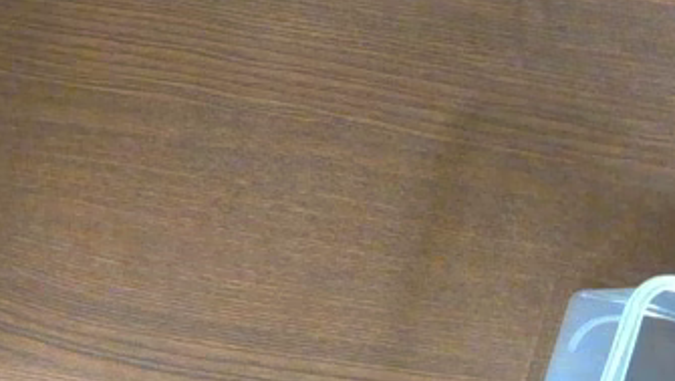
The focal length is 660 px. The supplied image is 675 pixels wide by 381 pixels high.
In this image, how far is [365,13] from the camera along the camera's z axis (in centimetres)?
41.3

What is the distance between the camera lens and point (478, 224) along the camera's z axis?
40.1cm

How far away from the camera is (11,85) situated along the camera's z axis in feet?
1.300

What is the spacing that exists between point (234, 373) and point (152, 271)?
7.9 cm

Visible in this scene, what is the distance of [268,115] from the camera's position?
40.2 centimetres

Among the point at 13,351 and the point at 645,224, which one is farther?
the point at 645,224

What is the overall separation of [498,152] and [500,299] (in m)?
0.088

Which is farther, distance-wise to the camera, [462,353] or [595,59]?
[595,59]

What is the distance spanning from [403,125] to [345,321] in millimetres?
123

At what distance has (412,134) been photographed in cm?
40.5

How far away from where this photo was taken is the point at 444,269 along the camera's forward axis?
1.301 ft

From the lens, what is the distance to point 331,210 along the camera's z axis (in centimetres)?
39.7

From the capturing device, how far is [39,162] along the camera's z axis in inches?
15.41

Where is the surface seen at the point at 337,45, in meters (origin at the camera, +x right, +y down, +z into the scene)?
(-0.001, -0.090, 0.410)

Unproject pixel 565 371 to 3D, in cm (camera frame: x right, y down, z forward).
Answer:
(13.1, 10.5, 39.2)

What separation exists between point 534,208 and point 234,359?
7.89 inches

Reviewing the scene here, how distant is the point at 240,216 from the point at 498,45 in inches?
7.48

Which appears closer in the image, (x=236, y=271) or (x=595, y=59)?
(x=236, y=271)

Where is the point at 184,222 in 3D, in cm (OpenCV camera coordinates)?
(-9.4, 2.0, 39.2)

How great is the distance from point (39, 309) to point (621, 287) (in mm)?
348

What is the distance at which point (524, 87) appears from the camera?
1.353 feet
